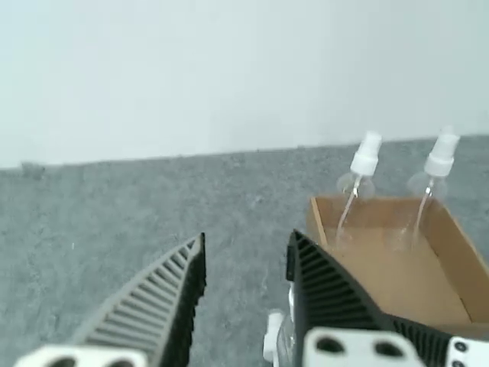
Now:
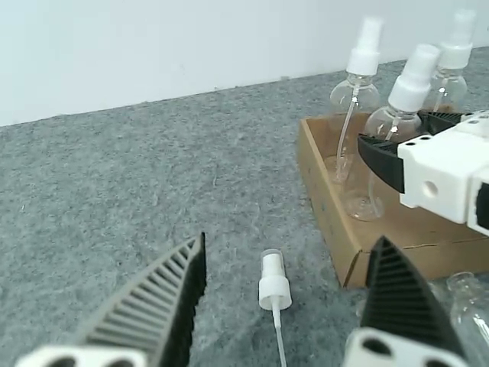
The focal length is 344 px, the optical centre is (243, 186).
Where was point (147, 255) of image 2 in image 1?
hidden
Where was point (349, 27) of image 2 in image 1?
[361, 110]
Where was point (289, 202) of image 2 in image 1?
hidden
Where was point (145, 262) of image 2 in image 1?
hidden
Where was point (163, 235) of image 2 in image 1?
hidden
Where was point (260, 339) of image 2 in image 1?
out of view
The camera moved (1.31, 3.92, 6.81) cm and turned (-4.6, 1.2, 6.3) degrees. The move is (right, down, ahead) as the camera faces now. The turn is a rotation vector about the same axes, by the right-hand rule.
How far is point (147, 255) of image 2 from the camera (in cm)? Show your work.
In image 1: hidden, so can't triangulate
Depth by eye ≈ 30.1 cm
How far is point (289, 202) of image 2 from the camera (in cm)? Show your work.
In image 1: hidden, so can't triangulate
Depth by eye ≈ 34.3 cm
